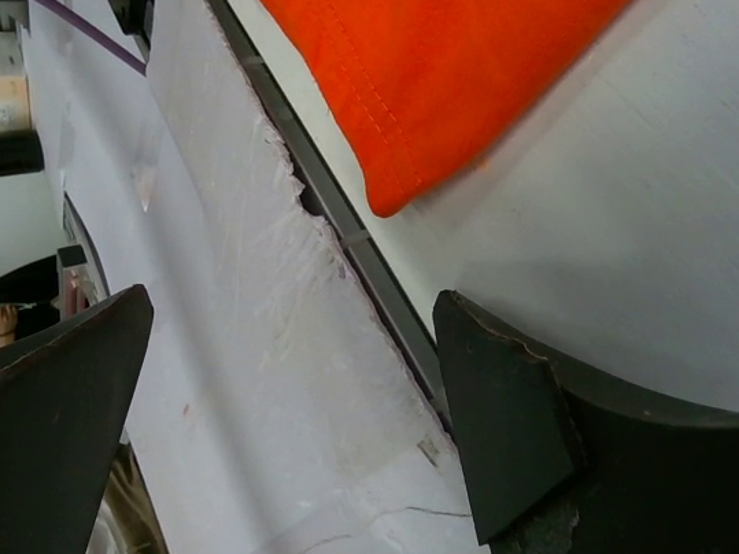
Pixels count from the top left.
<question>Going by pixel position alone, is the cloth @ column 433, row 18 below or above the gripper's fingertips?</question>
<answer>In the camera image, the cloth @ column 433, row 18 is above the gripper's fingertips.</answer>
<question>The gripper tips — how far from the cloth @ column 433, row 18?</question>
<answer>It measures 0.082 meters.</answer>
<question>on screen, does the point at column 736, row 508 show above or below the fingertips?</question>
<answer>The point at column 736, row 508 appears below the fingertips in the picture.</answer>
